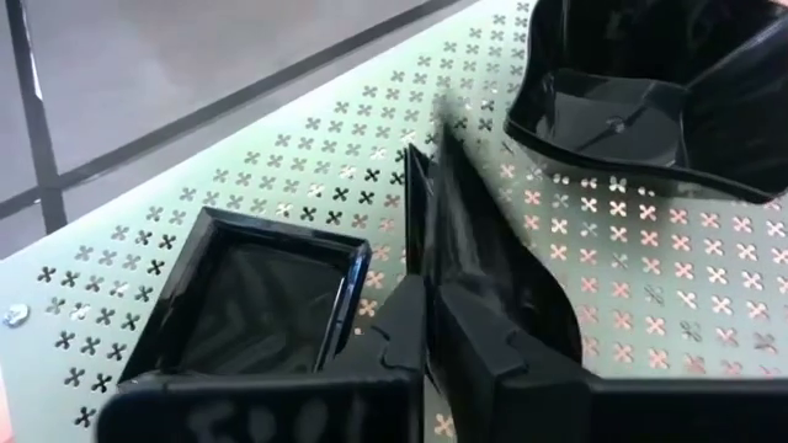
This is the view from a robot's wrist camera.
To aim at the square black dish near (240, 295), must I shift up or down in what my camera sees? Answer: down
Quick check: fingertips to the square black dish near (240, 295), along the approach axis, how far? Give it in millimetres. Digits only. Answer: 32
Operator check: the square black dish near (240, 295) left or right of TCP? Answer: left
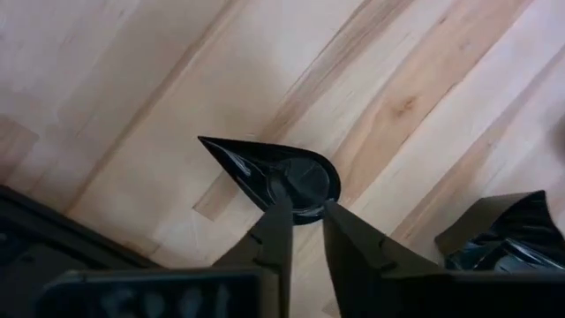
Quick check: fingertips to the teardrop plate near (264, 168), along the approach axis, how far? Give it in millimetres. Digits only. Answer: 62
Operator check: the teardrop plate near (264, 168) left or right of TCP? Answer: left
